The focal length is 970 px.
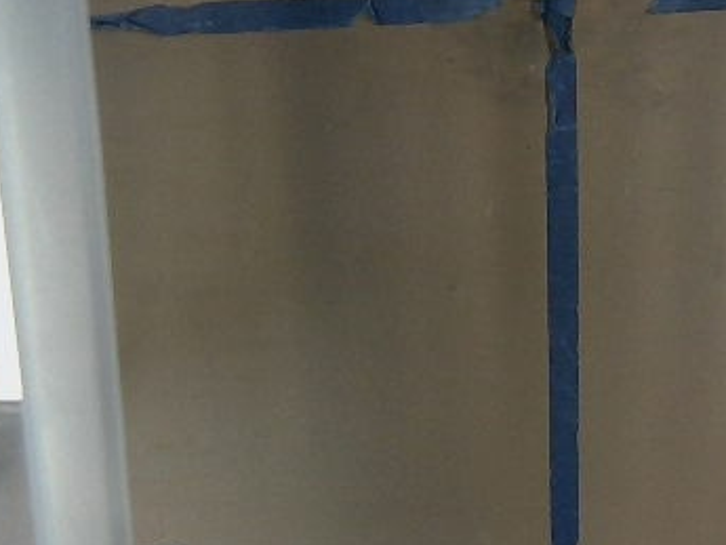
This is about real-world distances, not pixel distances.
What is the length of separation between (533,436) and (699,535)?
0.230ft

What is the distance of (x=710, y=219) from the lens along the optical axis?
1.013 feet

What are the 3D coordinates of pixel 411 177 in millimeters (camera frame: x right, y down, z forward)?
(16, -31, 316)

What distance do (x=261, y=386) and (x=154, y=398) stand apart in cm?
3.9

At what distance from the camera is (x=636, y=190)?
0.309m

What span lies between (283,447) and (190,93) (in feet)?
0.421

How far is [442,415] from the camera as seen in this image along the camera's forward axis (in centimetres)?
34.1

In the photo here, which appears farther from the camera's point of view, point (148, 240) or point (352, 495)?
point (352, 495)

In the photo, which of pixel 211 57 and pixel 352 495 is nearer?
pixel 211 57

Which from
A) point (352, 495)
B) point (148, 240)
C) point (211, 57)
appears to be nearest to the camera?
point (211, 57)

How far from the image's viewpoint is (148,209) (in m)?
0.330

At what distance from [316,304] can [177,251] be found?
0.050 metres

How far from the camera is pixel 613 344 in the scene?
1.070ft

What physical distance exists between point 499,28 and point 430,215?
2.54 inches

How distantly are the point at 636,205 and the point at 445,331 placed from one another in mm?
77

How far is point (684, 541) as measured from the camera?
346mm

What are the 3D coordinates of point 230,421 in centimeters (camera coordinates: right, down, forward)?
(-4.7, 5.3, 35.2)

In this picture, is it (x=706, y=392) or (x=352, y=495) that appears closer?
(x=706, y=392)

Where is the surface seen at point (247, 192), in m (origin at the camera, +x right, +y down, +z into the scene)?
(-0.038, -0.027, 0.324)

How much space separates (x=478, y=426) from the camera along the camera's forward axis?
341 mm

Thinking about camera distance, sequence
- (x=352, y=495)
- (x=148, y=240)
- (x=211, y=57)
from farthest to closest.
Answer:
(x=352, y=495) → (x=148, y=240) → (x=211, y=57)

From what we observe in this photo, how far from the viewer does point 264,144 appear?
318 mm

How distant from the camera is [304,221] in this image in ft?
1.066
